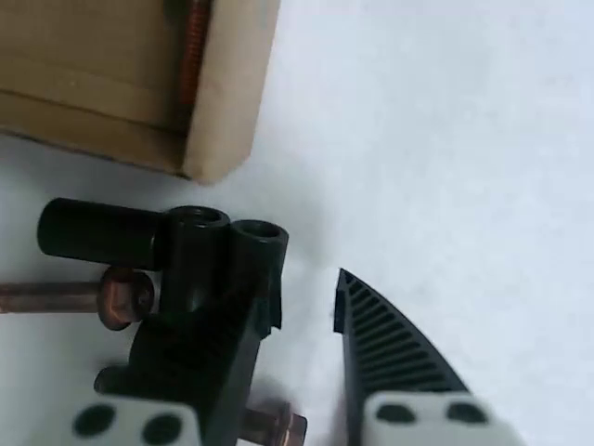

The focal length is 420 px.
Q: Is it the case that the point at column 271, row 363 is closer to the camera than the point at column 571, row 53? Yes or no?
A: no
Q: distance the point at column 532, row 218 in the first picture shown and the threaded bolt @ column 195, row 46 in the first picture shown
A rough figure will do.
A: 110 millimetres
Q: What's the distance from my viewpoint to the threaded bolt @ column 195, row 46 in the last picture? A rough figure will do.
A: 115 millimetres
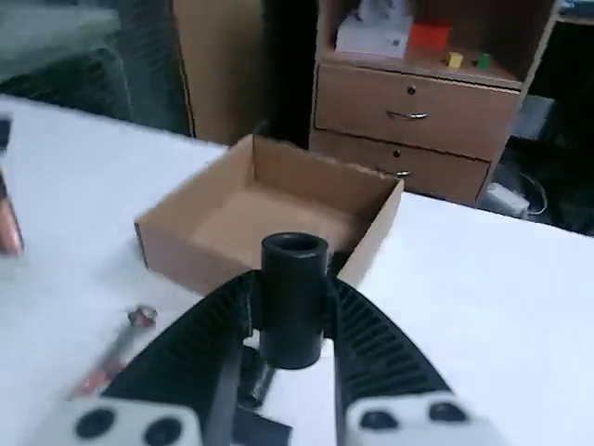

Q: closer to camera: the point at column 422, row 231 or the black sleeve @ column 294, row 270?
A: the black sleeve @ column 294, row 270
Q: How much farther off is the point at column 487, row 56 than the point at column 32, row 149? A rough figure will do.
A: 646 millimetres
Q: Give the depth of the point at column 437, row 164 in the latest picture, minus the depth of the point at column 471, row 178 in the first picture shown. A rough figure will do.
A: 1107 millimetres
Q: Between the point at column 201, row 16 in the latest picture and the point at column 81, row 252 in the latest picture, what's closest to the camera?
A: the point at column 81, row 252 in the latest picture
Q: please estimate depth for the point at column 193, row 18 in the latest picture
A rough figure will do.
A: 1131 millimetres
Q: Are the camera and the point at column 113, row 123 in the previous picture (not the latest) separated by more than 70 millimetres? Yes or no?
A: yes
